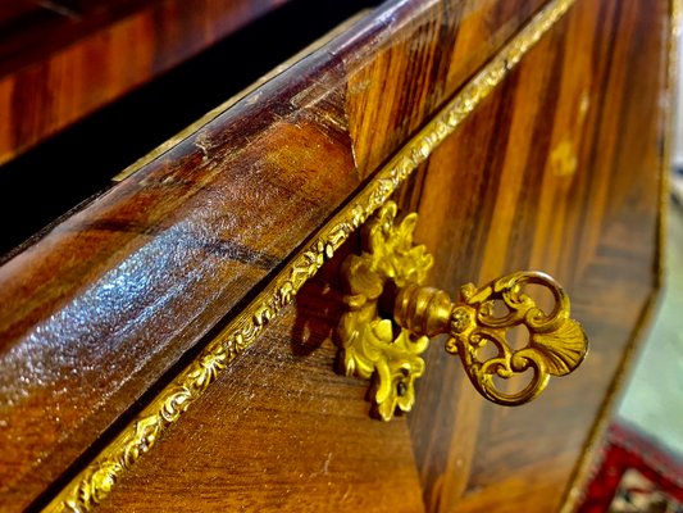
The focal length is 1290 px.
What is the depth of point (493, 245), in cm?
38.3
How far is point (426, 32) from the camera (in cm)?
30.7
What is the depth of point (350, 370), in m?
0.31
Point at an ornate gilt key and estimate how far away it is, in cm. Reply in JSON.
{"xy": [451, 319], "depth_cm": 29.9}
